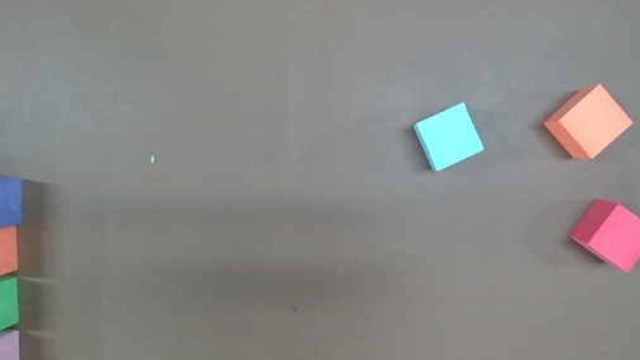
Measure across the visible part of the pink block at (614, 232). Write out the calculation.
True size ≈ 6.3 cm
Opposite edges: (598, 256), (629, 211)
Apparent size = √((629 - 598)² + (256 - 211)²) = 55 px
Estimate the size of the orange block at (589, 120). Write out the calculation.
True size ≈ 7.4 cm
Opposite edges: (563, 144), (613, 100)
Apparent size = √((613 - 563)² + (144 - 100)²) = 67 px
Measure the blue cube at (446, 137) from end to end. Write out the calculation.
True size ≈ 6.2 cm
Opposite edges: (424, 148), (474, 125)
Apparent size = √((474 - 424)² + (148 - 125)²) = 55 px
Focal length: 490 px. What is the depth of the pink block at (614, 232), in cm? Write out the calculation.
Depth = focal length × true size / apparent size = 490 × 6.3 / 55 = 56.1 cm
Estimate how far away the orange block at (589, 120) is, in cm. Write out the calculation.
Depth = focal length × true size / apparent size = 490 × 7.4 / 67 = 54.1 cm
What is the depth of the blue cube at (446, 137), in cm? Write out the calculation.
Depth = focal length × true size / apparent size = 490 × 6.2 / 55 = 55.2 cm
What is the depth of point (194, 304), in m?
0.640
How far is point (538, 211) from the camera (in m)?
0.628
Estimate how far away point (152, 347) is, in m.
0.646
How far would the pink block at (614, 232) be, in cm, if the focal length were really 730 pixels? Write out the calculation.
Depth = focal length × true size / apparent size = 730 × 6.3 / 55 = 83.6 cm
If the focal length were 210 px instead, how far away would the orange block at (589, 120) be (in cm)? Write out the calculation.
Depth = focal length × true size / apparent size = 210 × 7.4 / 67 = 23.2 cm
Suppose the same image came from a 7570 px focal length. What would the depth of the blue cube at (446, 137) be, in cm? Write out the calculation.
Depth = focal length × true size / apparent size = 7570 × 6.2 / 55 = 853.3 cm
